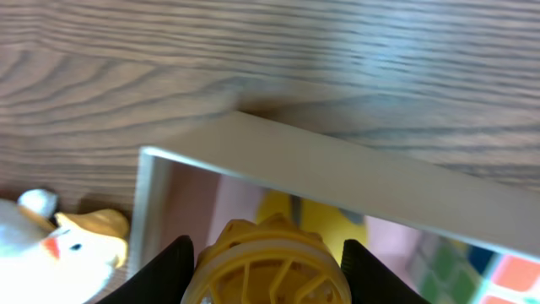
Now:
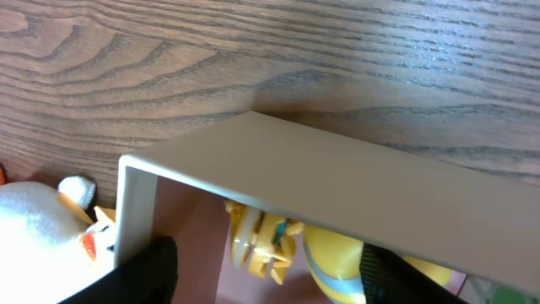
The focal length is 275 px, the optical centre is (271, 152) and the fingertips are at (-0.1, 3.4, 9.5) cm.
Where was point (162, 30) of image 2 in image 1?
[106, 51]
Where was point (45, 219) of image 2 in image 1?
[9, 229]
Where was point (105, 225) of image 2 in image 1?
[66, 229]
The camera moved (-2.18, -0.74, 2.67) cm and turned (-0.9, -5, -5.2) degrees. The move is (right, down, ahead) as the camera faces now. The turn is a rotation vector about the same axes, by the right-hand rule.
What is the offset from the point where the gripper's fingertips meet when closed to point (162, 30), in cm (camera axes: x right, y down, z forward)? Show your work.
Match in image 1: (106, 51)
Lens distortion: small, but there's too little parallax to triangulate reliably
Estimated depth ≈ 15.1 cm
Right of the camera = (x - centre x) × depth / focal length = (162 - 271) × 15.1 / 275 = -6.0 cm
Down from the camera = (y - centre y) × depth / focal length = (30 - 152) × 15.1 / 275 = -6.7 cm
Offset = (right, down, depth) - fingertips = (-6.0, -6.7, 15.1) - (-0.1, 3.4, 9.5) = (-5.9, -10.1, 5.6) cm
If I closed now, would that point be between the fingertips? no
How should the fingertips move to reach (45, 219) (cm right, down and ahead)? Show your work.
Match in image 1: (9, 229)
Lens distortion: small
With the camera's turn undone = (9, 229) rotated by (0.9, 5, 5.2) degrees = (47, 198)
Parallax in y = 198 - 219 = -21 px
Pixels from centre = 198 - 152 = 46 px
Depth = (focal length × move down - pixels from centre × move ahead) / parallax = (275 × (-0.74) - 46 × 2.67) / (-21) = (-203.5 - 122.82) / (-21) = -326.32 / (-21) = 15.5 cm
Right of the camera ≈ -12.9 cm
Down from the camera ≈ 3.8 cm
Offset = (right, down, depth) - fingertips = (-12.9, 3.8, 15.5) - (-0.1, 3.4, 9.5) = (-12.8, 0.4, 6.0) cm
If I closed now, would that point be between the fingertips? no
